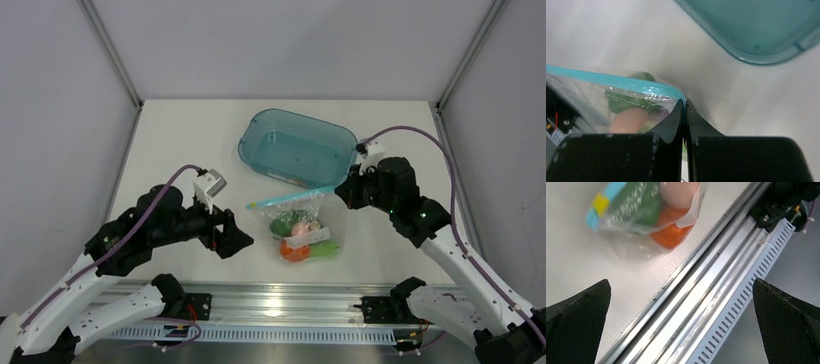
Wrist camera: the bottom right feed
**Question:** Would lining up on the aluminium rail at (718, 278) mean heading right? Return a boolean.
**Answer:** true

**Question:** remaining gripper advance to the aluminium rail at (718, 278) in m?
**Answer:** 0.175 meters

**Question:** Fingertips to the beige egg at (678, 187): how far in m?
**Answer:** 0.179 meters

